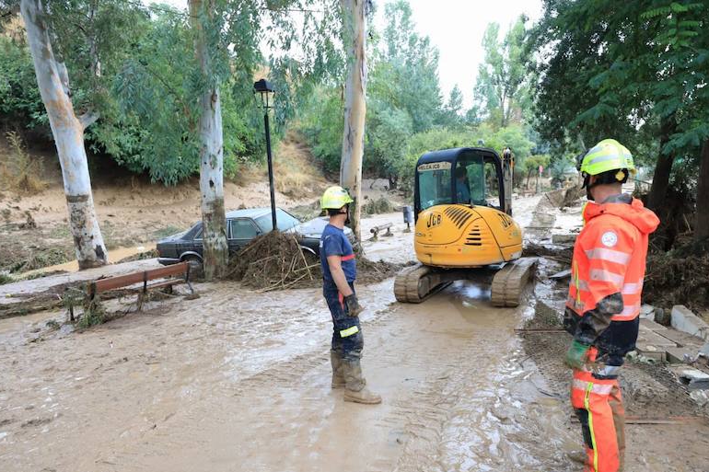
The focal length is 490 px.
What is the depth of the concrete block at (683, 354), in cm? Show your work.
Endpoints: (665, 355), (697, 356)
True size ≈ 34.5 cm
Size in pixels = √((697 − 665)² + (356 − 355)²) = 32 px
Distance = focal length × true size ÷ size in pixels = 490 × 34.5 ÷ 32 = 528.3 cm
